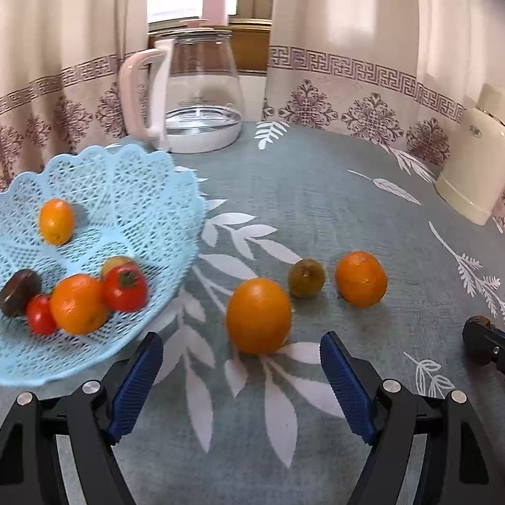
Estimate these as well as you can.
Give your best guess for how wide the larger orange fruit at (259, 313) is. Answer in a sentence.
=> The real width of the larger orange fruit at (259, 313) is roughly 35 mm.
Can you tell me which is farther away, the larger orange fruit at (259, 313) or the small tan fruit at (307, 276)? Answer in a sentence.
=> Of the larger orange fruit at (259, 313) and the small tan fruit at (307, 276), the camera is farther from the small tan fruit.
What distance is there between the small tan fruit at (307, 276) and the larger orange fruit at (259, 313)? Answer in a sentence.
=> The Euclidean distance from the small tan fruit at (307, 276) to the larger orange fruit at (259, 313) measures 50 mm.
